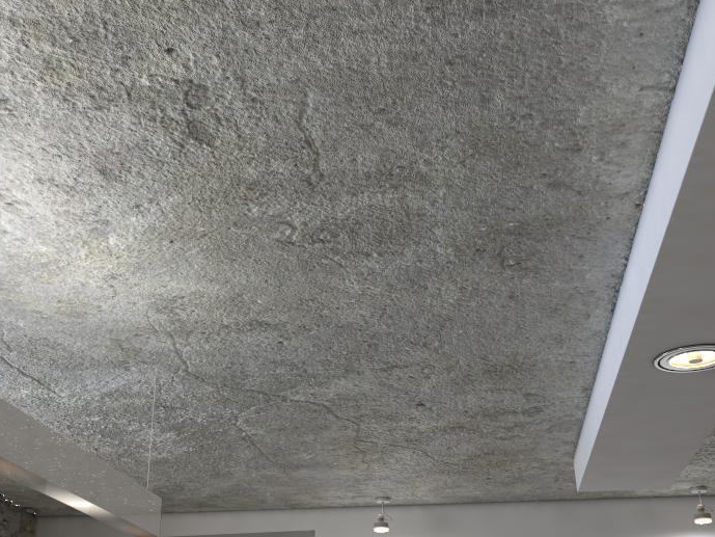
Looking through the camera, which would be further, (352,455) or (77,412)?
(352,455)

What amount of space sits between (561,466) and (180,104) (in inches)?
118

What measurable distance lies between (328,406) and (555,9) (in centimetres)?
208

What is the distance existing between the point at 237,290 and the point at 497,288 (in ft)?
2.19

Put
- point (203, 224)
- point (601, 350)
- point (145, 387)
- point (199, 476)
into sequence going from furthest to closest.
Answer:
1. point (199, 476)
2. point (145, 387)
3. point (601, 350)
4. point (203, 224)

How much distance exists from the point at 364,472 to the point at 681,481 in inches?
58.5

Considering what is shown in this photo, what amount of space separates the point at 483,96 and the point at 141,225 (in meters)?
0.83

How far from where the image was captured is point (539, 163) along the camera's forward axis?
1.85 m

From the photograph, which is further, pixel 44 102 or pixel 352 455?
pixel 352 455

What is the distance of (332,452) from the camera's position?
3.86m

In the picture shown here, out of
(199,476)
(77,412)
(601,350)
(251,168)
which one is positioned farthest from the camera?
(199,476)

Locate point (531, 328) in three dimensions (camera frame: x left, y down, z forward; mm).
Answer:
(-489, 170, 2636)

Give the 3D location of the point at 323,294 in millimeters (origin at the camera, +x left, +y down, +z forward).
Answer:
(90, 68, 2392)

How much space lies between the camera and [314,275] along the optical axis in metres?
2.29

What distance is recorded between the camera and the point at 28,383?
301cm

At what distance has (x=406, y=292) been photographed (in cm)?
239

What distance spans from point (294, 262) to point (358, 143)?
53cm

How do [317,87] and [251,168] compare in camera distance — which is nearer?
[317,87]

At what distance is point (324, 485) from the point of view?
14.5 feet

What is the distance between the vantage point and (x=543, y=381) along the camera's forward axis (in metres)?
3.06

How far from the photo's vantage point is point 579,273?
231 cm

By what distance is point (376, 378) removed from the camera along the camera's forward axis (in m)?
3.01

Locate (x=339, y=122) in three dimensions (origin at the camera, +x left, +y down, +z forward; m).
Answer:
(0.03, -0.27, 1.69)
